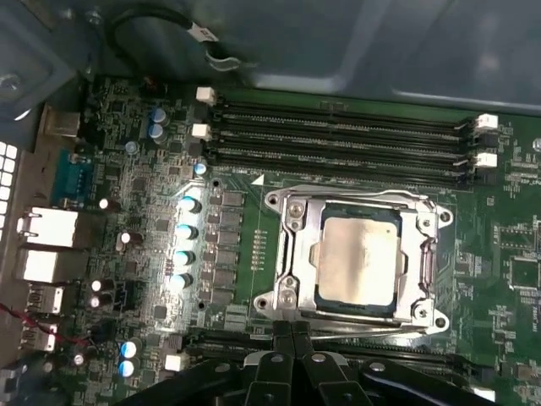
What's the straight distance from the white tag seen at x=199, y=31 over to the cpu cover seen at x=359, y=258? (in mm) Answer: approximately 132mm
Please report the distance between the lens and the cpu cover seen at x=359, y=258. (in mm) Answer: approximately 173mm
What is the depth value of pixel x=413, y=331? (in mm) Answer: approximately 173mm
